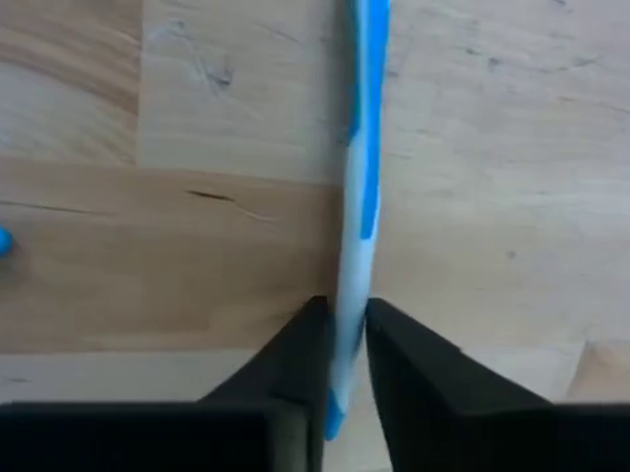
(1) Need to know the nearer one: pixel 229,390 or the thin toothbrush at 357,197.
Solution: pixel 229,390
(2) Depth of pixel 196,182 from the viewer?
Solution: about 9 cm
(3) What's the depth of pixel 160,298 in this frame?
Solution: about 10 cm
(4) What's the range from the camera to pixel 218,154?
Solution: about 9 cm
